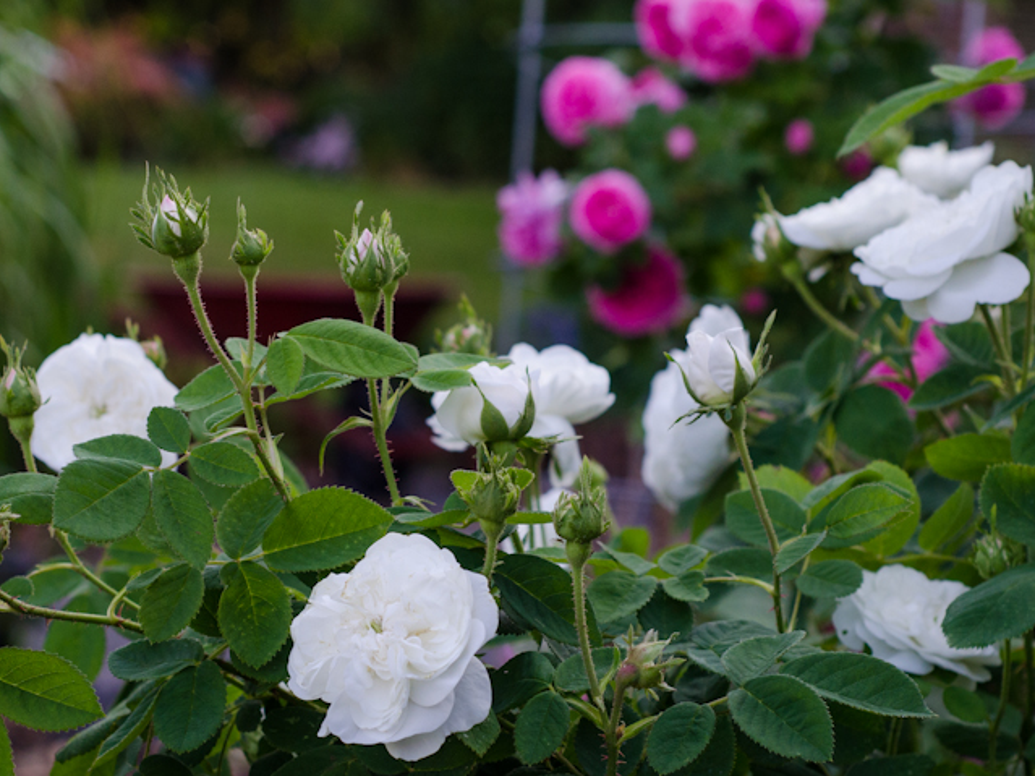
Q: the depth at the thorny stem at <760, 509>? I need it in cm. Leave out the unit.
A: 62.9
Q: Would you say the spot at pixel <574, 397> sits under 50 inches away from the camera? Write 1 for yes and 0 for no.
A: 1
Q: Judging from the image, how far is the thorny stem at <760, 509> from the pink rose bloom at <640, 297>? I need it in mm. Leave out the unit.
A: 882
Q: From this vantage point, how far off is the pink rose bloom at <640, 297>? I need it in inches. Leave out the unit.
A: 58.9
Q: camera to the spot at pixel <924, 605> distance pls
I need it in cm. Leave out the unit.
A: 66.1
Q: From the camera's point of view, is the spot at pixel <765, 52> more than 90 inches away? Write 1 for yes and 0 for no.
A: 0
